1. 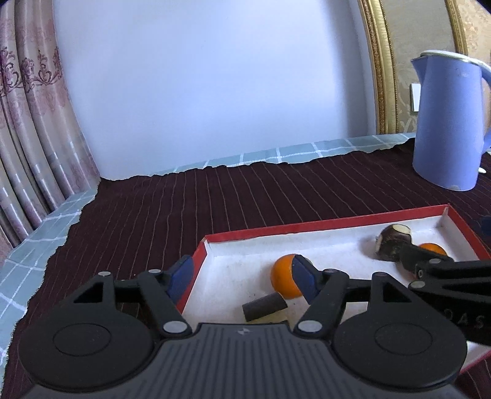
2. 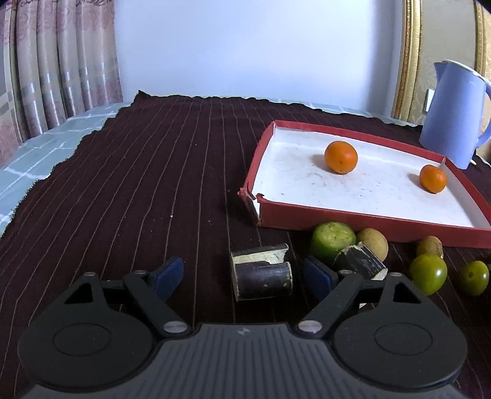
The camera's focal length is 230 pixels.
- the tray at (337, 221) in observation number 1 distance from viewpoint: 9.3 in
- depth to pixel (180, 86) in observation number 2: 34.5 in
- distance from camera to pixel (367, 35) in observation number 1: 17.6 in
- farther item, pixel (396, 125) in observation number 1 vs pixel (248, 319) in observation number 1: pixel (396, 125) in observation number 1
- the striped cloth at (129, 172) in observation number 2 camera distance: 10.4 in
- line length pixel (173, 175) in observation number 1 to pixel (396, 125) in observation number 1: 26.3 in
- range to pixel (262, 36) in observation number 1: 23.1 in
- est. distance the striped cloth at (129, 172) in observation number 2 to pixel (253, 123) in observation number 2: 9.5 in
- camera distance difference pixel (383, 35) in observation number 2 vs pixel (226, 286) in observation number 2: 15.9 in
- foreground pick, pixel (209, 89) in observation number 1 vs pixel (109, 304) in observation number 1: pixel (109, 304) in observation number 1
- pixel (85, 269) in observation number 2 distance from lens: 5.8 in
